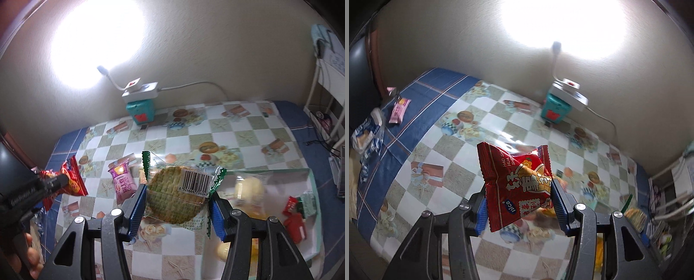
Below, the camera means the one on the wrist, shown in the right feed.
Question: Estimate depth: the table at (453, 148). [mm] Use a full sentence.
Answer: In this image, the depth of the table at (453, 148) is roughly 287 mm.

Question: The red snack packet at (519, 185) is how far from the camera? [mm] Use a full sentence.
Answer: Looking through the camera, the red snack packet at (519, 185) is about 96 mm away.

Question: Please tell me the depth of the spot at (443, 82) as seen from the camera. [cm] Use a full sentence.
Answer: The estimated depth of the spot at (443, 82) from the camera is 39.6 cm.

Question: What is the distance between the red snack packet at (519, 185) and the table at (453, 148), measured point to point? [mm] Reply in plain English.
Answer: Straight-line distance, the red snack packet at (519, 185) to the table at (453, 148): 251 mm.

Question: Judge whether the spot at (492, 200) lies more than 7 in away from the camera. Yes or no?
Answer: No.

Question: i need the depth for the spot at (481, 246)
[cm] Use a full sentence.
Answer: The z-distance from the camera to the spot at (481, 246) is 19.8 cm.

